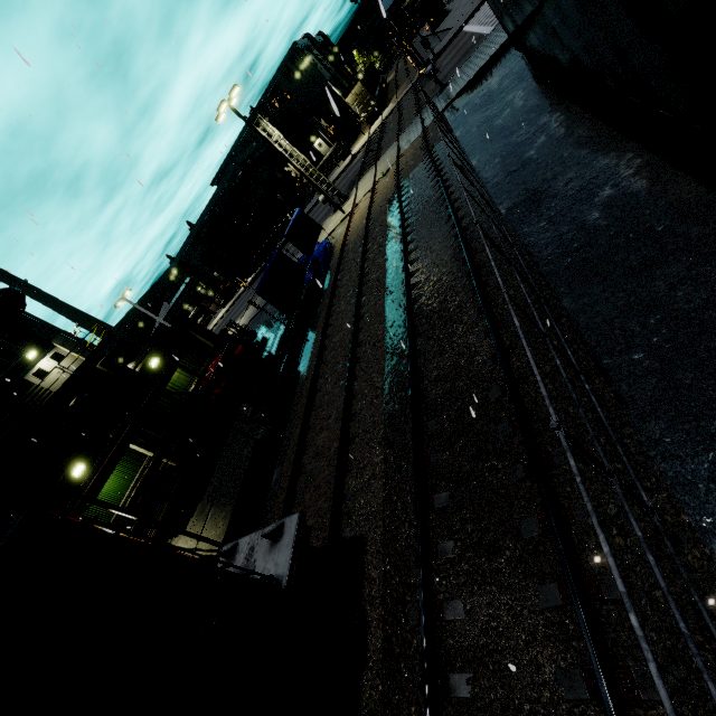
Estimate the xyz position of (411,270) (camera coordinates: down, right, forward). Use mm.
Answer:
(-2930, 1773, 11945)

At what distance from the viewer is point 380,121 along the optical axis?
40188mm

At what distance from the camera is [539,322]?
17.0 feet

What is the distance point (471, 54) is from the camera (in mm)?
23172

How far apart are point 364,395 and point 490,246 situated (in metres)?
5.08

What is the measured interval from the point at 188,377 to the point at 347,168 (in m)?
32.9

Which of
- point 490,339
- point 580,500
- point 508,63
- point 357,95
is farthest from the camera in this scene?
point 357,95

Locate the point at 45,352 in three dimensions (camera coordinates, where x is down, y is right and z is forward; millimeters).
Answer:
(-332, -20608, 23594)

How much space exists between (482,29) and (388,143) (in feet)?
32.0

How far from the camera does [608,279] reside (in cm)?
644

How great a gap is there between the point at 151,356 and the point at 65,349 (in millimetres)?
9528

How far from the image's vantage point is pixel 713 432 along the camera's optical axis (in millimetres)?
3977

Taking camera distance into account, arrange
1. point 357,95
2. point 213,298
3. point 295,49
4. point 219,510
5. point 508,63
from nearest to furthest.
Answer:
point 219,510, point 508,63, point 357,95, point 295,49, point 213,298

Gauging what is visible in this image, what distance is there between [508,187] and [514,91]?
8.27 m

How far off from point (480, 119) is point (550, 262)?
38.8 ft

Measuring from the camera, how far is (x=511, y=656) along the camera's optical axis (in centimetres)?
410

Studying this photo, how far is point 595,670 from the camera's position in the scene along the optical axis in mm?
3348

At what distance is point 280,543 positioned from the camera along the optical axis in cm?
621

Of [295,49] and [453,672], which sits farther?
[295,49]

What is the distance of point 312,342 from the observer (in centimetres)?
1614

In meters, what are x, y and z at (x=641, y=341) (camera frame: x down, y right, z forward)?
(-0.24, 4.26, 5.38)

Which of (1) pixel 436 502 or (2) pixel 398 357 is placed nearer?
(1) pixel 436 502

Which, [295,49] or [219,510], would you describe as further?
[295,49]
